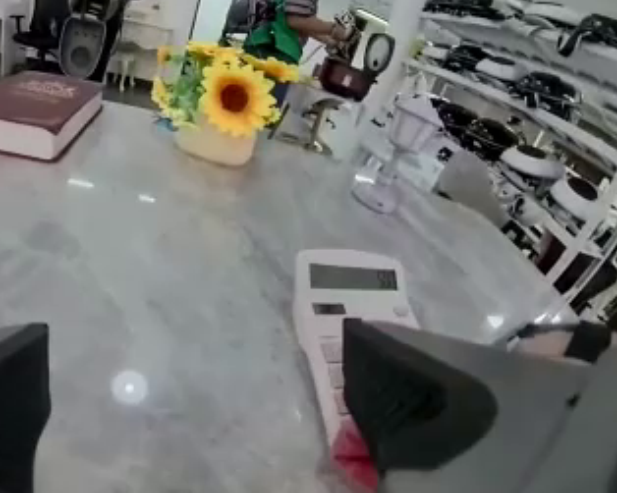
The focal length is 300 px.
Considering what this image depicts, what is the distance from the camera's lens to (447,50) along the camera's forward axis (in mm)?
2044

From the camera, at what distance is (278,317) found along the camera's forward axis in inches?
9.75

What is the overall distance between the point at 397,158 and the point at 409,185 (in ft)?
0.830

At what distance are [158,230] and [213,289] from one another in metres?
0.079

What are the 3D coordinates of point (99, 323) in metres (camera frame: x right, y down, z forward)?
(-0.131, 0.057, 0.163)

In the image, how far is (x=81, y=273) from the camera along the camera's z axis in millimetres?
177

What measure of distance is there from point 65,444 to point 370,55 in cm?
229.6

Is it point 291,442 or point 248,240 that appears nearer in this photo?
point 291,442

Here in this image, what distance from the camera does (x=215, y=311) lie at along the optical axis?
221 mm

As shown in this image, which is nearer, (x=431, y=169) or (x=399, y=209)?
(x=399, y=209)

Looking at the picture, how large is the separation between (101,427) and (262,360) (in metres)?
0.113

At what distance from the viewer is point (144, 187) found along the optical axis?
28.5cm

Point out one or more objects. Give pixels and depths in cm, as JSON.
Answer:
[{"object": "calculator", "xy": [350, 299], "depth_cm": 26.0}, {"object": "dark red book", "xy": [22, 112], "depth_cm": 20.0}]

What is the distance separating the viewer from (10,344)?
0.064 metres

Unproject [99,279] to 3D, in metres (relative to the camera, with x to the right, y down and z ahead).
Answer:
(-0.148, 0.031, 0.182)

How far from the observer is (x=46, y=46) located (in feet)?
5.181

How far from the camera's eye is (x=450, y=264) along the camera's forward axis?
483 millimetres

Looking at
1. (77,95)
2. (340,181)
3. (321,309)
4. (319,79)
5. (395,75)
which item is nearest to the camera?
(321,309)
